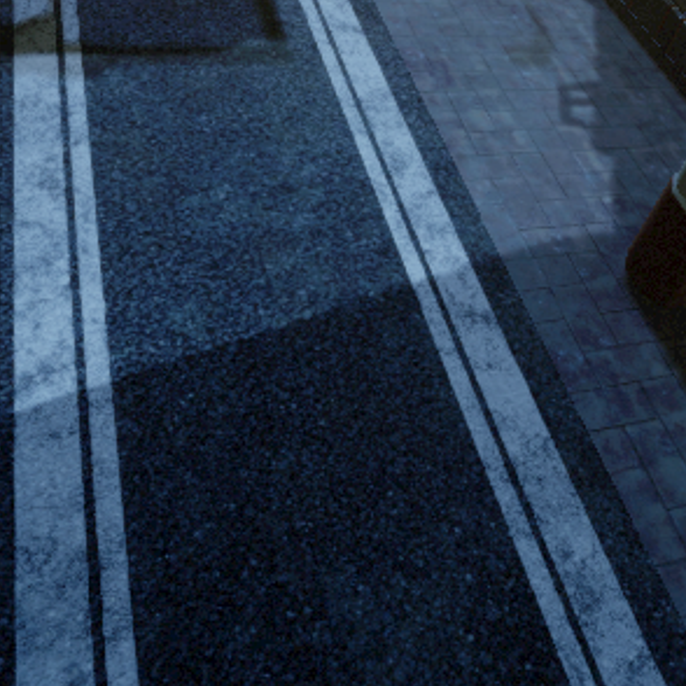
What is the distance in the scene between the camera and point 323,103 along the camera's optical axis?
8.87 metres

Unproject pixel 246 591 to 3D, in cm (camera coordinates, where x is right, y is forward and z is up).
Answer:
(-65, 542, -173)

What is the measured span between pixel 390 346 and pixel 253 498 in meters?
1.89

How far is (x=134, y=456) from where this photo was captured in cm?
594

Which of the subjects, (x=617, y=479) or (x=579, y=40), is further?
(x=579, y=40)

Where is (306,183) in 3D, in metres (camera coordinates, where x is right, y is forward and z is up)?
(-0.35, 8.01, 1.72)

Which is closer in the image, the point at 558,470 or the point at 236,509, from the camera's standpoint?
the point at 236,509

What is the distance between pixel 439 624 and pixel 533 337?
9.57 feet

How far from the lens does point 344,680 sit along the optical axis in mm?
5138

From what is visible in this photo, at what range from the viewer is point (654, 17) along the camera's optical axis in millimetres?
10473

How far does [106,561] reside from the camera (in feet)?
17.9

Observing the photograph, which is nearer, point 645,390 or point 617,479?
point 617,479

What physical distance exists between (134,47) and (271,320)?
14.3 feet

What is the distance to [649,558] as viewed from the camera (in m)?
5.87

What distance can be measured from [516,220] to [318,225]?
7.27 feet

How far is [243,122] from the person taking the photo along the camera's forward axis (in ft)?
27.8

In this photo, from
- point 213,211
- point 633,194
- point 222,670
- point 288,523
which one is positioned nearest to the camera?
point 222,670

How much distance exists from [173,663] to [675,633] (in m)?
3.64

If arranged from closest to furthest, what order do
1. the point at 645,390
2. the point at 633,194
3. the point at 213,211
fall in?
1. the point at 645,390
2. the point at 213,211
3. the point at 633,194

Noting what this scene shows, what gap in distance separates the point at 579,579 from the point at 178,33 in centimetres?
773

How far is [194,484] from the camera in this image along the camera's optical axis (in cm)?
586

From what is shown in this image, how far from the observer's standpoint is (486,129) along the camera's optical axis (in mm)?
8995

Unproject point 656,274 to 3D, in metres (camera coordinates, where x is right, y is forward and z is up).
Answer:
(3.18, 7.20, 0.70)
